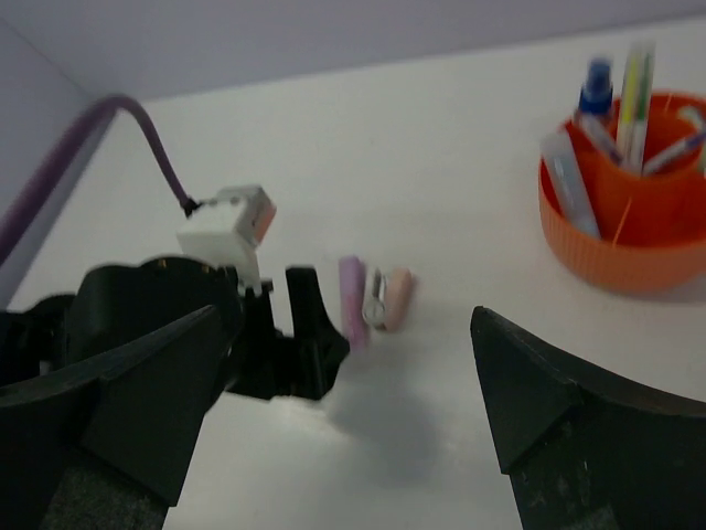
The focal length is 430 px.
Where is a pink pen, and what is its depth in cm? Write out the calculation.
Location: (351, 269)
Edge pixels: (351, 256), (355, 349)
Span in the image = sqrt((355 - 351)^2 + (349 - 256)^2) = 93 px
Real span: about 10.0 cm
Depth = focal length * real span / span in the image = 430 * 10.0 / 93 = 46.2 cm
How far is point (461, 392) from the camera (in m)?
0.386
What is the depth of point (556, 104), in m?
0.489
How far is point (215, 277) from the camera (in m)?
0.218
